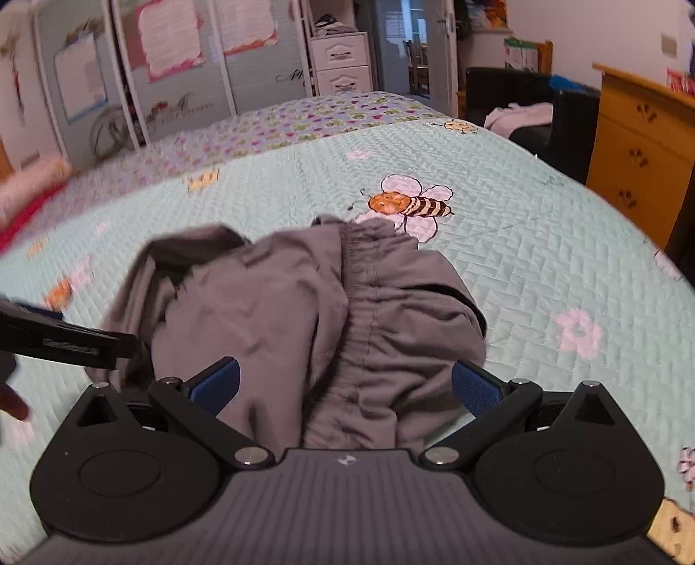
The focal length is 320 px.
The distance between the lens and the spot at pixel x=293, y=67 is 186.0 centimetres.
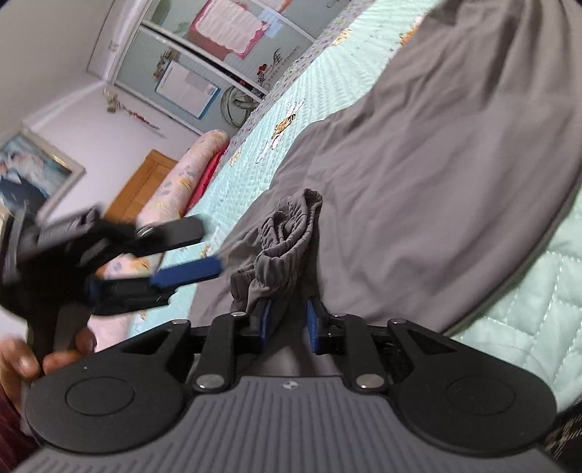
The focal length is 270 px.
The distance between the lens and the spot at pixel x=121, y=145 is 194.6 centimetres.
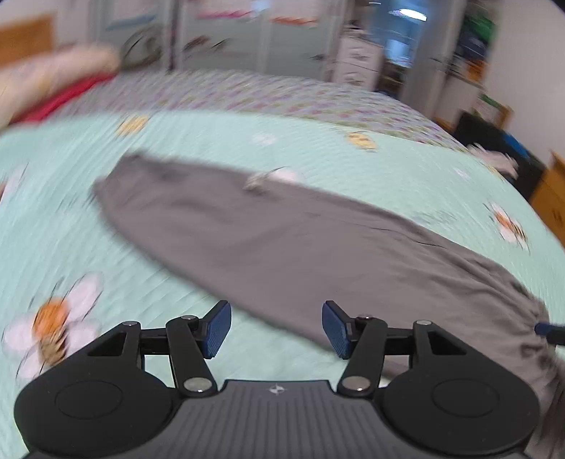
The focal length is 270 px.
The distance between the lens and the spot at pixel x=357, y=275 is 29.8 centimetres.
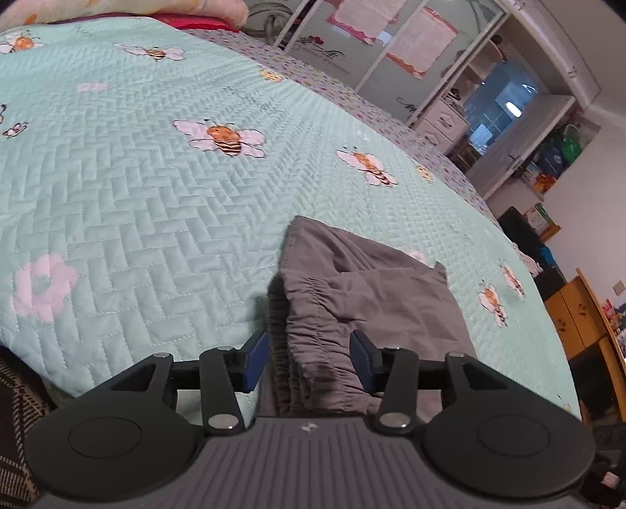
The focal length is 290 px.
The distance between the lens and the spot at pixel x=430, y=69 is 192.3 centimetres.
